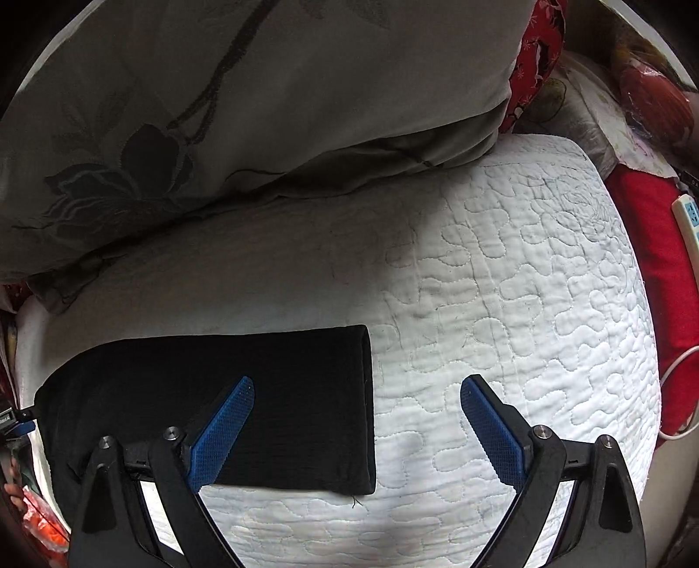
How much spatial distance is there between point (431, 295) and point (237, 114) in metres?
0.16

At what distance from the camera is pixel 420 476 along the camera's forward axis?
0.14m

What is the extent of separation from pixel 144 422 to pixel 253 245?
178 mm

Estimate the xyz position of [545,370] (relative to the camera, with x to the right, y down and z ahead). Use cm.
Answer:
(13.1, 5.0, 14.7)

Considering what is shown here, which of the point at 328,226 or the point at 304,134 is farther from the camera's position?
the point at 328,226

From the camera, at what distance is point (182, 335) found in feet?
0.59

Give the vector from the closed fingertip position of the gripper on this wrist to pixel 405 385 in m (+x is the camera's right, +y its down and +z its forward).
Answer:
(0.029, 0.017, 0.029)

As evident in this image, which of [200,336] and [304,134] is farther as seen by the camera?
[200,336]

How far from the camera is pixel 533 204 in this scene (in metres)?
0.17

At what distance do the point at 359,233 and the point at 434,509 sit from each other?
20.3cm

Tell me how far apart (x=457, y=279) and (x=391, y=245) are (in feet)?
0.16

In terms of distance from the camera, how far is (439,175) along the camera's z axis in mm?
188

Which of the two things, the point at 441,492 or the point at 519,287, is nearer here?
the point at 441,492

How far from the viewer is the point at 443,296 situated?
0.17 metres

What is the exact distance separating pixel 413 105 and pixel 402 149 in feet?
0.13

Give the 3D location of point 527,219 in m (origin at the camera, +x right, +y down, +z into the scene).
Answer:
(0.134, -0.062, 0.172)

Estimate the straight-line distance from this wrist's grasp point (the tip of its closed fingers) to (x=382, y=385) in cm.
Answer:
3.8

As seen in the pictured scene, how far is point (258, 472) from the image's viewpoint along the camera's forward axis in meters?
0.14

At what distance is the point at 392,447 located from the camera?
149mm

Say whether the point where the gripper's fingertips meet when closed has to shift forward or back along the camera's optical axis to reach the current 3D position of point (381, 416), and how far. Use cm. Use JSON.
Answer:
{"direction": "forward", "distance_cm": 2.6}

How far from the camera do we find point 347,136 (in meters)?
0.14

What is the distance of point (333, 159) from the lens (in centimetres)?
17.1

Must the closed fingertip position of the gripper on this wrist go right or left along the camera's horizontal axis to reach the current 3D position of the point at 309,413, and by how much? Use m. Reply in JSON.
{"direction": "left", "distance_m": 0.029}

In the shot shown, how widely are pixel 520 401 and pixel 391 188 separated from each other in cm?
18.0

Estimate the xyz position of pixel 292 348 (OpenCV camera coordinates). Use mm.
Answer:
(-39, 31, 160)
